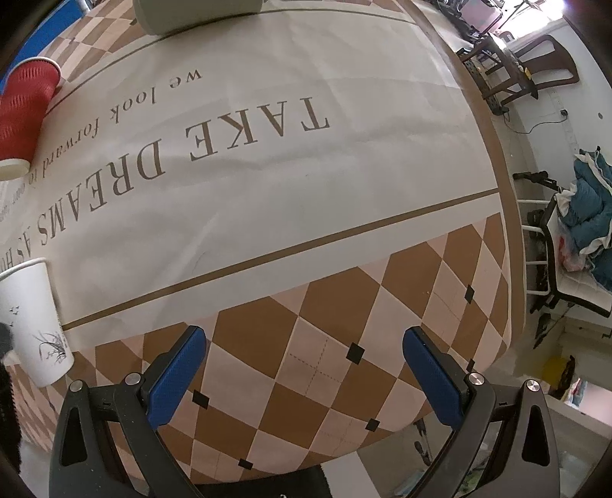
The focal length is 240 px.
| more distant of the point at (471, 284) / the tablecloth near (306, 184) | point at (471, 284) |
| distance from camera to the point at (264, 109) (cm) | 13.3 |
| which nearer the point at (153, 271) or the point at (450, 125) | point at (153, 271) |
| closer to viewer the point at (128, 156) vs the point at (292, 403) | point at (128, 156) |
